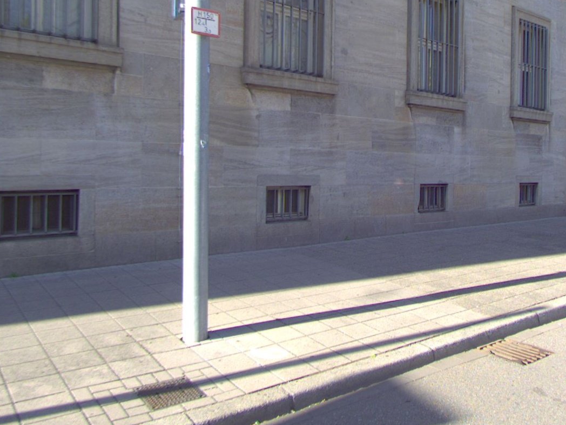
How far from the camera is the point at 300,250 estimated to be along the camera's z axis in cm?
786

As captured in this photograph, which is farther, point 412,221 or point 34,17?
point 412,221

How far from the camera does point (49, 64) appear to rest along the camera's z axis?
6.33m

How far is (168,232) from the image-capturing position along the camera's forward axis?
283 inches

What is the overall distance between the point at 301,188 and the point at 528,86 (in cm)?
709

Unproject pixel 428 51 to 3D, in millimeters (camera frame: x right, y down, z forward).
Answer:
(2782, -2963, 9824)

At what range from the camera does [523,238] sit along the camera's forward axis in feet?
30.1

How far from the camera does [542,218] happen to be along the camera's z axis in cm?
1177

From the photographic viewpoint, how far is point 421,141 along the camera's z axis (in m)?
9.75

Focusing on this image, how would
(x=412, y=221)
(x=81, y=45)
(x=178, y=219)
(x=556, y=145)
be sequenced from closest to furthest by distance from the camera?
(x=81, y=45), (x=178, y=219), (x=412, y=221), (x=556, y=145)

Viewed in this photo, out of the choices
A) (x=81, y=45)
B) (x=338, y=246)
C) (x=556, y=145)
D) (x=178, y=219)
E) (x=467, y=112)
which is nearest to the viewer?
(x=81, y=45)

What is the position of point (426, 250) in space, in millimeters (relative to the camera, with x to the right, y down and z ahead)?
(2184, 553, 7970)

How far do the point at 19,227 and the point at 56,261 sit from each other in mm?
545

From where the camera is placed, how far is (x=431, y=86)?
32.4 ft

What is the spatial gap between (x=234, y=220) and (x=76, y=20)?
315 centimetres

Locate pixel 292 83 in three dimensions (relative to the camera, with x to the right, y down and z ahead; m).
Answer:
(0.16, -1.86, 7.98)

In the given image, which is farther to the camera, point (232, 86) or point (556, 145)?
point (556, 145)

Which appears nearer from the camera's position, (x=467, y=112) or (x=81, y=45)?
(x=81, y=45)

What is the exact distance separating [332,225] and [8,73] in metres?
4.84

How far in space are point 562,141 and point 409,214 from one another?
568 centimetres

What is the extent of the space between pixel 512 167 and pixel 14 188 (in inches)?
376

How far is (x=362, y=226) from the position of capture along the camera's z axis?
357 inches

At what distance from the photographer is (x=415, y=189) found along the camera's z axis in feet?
31.9
